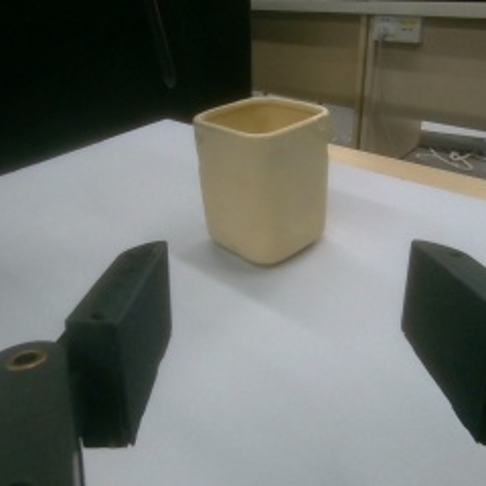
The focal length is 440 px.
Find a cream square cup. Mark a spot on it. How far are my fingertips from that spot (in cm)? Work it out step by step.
Where the fingertips would meet: at (282, 268), depth ≈ 11.2 cm
Cream square cup: at (262, 136), depth ≈ 28.6 cm
Ahead = object depth − fingertip depth = 28.6 − 11.2 = 17.4 cm
Right of the fingertips ≈ 0.0 cm
Down from the fingertips ≈ -7.6 cm
Distance = √(ahead² + right² + down²) = √(17.4² + 0.0² + (-7.6)²) = 19.0 cm
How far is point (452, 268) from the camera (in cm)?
8.6
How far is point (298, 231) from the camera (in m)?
0.34
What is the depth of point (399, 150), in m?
2.11
